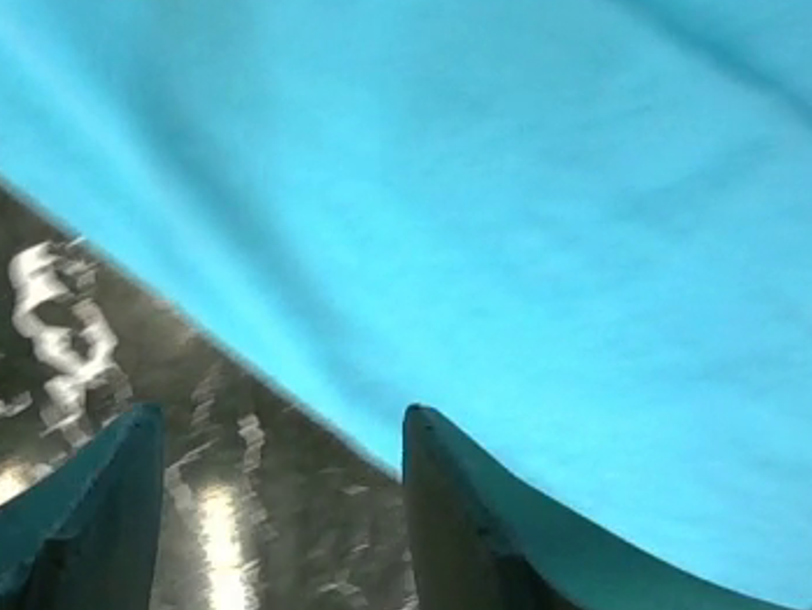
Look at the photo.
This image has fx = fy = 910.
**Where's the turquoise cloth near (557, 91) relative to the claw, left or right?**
right

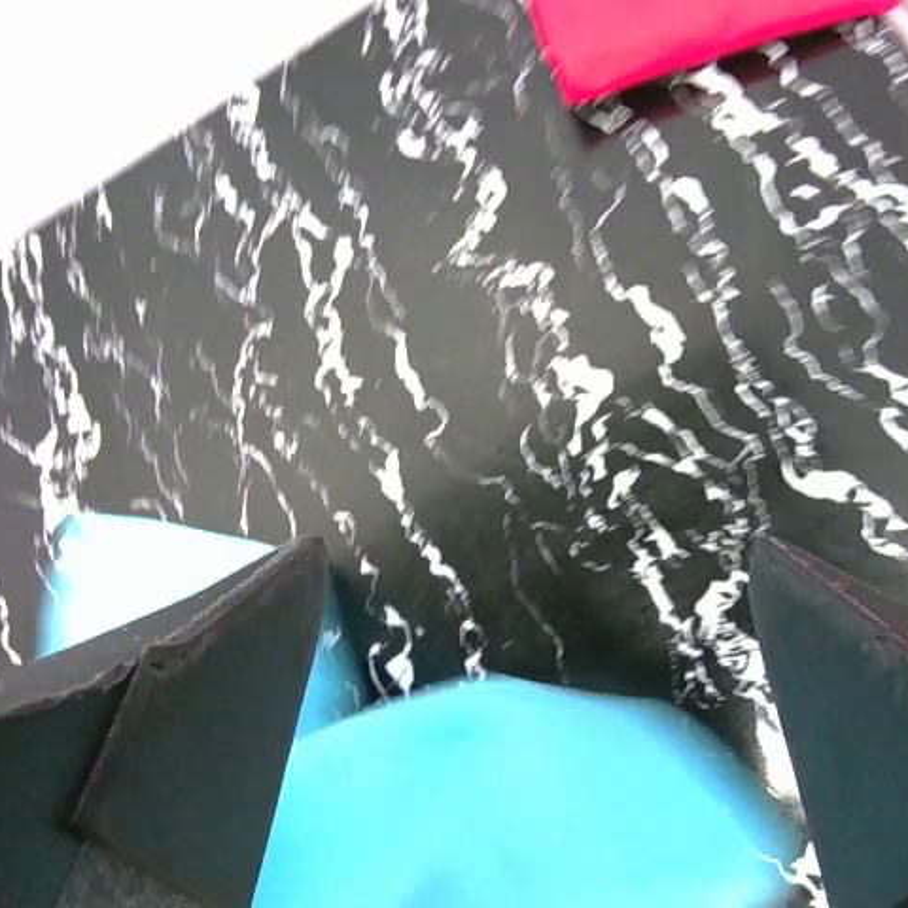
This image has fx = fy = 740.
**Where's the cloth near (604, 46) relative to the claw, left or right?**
right

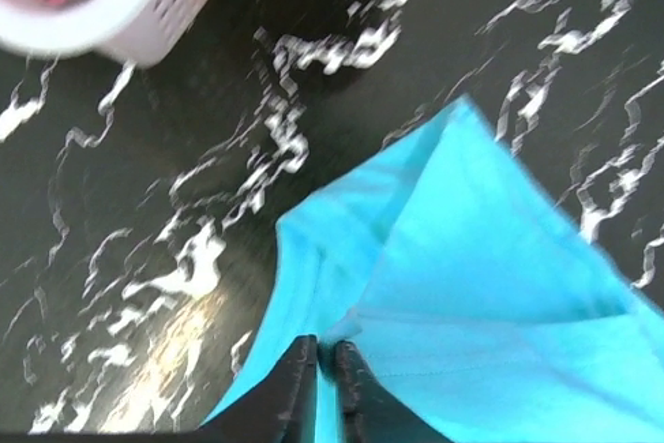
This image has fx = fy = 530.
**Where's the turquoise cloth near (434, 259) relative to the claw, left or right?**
right

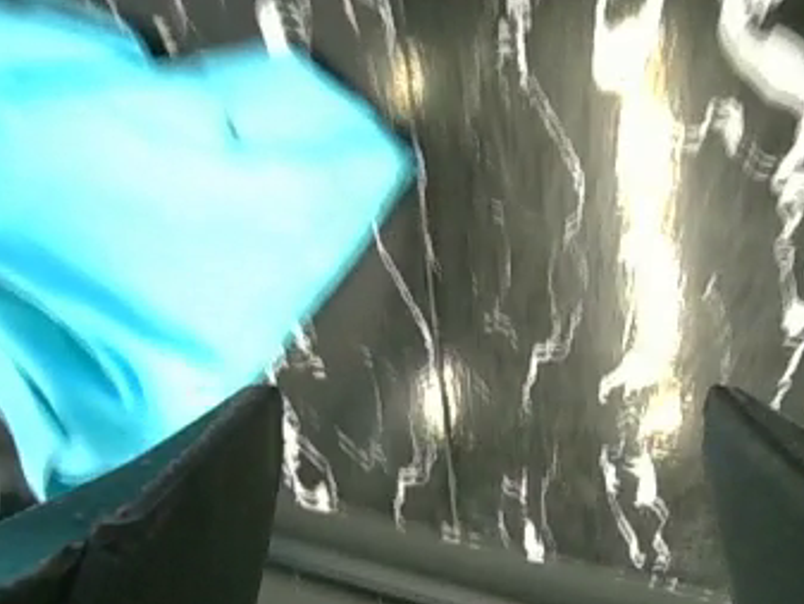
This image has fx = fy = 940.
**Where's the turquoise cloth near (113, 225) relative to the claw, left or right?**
left

